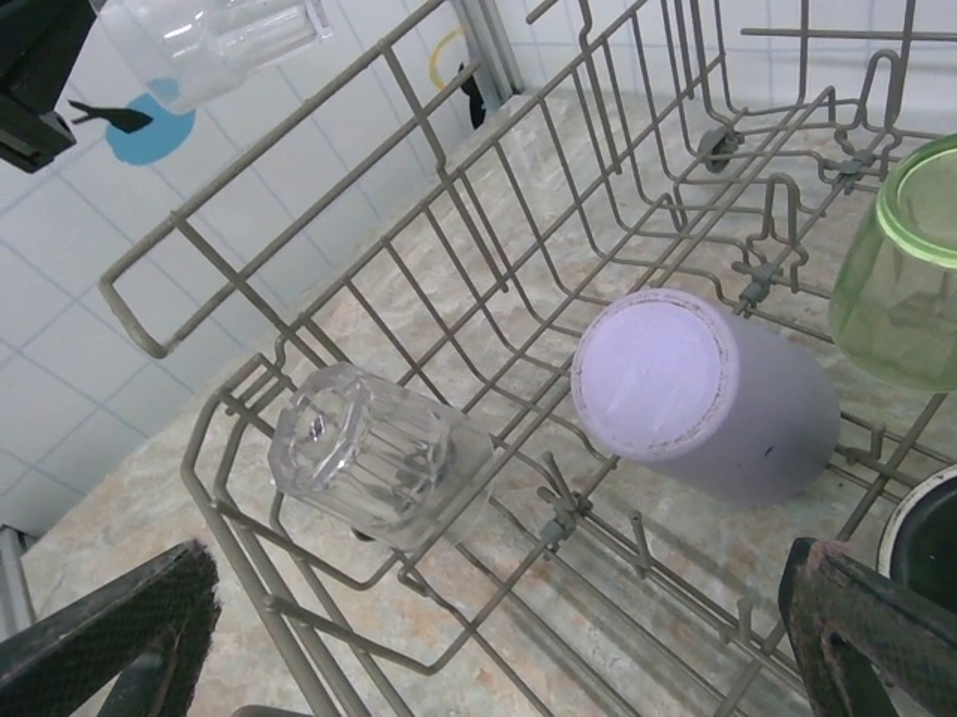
If each half of the frame held a separate inventory, which half's inventory, right or left, would be missing the green tumbler seen at (894, 290)? Answer: Left.
Passing an item from the spot of the green tumbler seen at (894, 290) to the spot of the lavender tumbler seen at (693, 392), which image direction does it move: right or left? Answer: Left.
If the robot was trying to centre the lavender tumbler seen at (693, 392), did its aim overshoot to the right? Answer: No.
